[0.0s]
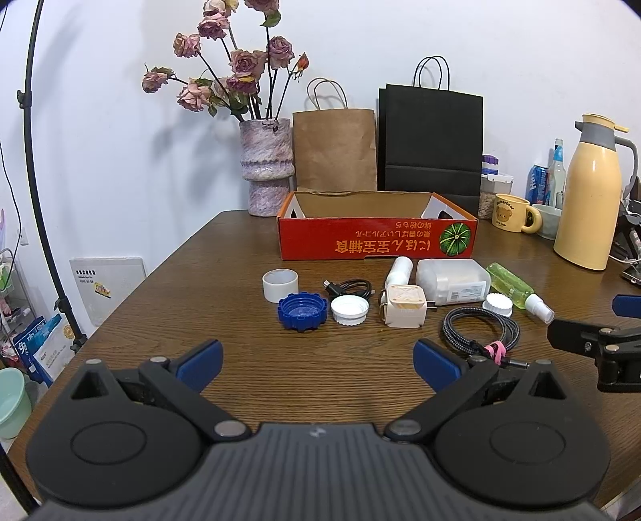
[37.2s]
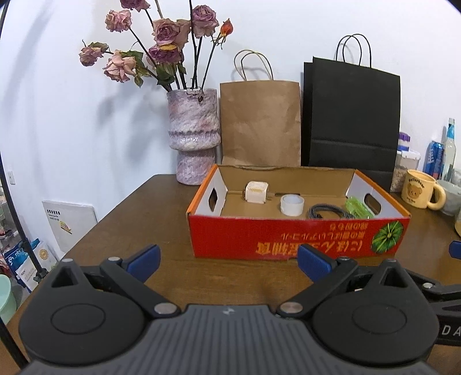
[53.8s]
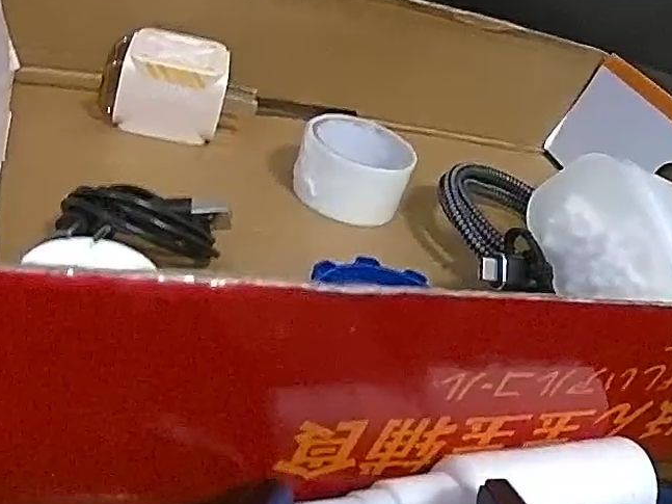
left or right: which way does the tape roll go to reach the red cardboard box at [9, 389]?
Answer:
left
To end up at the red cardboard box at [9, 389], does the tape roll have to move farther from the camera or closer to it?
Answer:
closer
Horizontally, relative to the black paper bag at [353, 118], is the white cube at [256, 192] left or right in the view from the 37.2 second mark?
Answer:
left
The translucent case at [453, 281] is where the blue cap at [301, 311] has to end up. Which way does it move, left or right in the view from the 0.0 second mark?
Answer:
right
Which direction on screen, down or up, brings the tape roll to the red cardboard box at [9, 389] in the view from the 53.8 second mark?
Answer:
down
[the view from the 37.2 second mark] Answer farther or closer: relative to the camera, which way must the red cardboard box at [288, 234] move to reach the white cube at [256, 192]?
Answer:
farther
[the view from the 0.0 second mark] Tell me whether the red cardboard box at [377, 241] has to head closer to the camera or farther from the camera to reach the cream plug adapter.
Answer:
closer
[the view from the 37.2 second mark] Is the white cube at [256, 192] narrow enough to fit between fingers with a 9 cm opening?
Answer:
yes
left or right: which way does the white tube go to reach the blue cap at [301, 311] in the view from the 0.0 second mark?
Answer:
left
